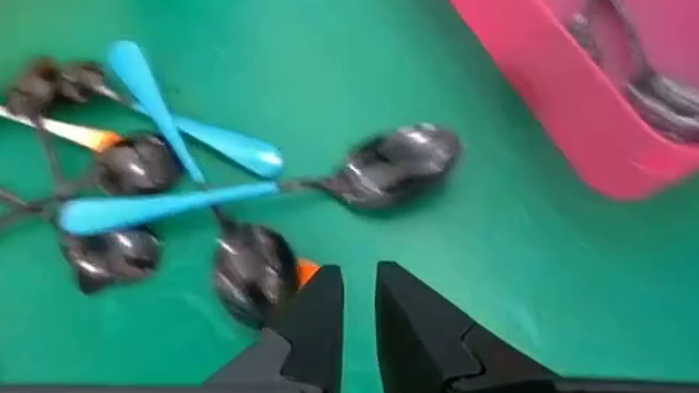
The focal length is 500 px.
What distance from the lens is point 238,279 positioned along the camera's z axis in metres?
0.24

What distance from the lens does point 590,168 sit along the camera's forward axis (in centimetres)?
25.8

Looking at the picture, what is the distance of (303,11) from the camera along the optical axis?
0.31 m

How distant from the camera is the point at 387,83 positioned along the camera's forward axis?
289 millimetres

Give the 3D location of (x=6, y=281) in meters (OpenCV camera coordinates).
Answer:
(-0.188, 0.047, 0.253)

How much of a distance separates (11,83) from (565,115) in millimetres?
333

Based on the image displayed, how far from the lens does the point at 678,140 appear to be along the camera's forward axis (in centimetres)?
25.5

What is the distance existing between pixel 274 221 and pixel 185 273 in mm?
54

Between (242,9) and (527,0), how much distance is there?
0.565ft

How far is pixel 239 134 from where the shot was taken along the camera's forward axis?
0.901 ft

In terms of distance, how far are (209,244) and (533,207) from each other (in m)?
0.17

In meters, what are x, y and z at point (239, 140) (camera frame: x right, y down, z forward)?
(-0.061, -0.031, 0.270)

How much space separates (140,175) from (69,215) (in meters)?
0.04

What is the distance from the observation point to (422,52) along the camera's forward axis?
296 mm

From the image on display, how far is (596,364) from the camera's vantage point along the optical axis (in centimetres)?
22.5

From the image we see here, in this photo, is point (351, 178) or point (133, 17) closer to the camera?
point (351, 178)

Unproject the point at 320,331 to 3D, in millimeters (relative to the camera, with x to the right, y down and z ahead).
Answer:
(-4, 20, 72)

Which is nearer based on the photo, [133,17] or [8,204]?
[8,204]

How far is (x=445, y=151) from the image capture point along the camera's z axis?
10.04 inches

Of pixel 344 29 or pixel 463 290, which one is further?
pixel 344 29

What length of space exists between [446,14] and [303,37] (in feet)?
0.29
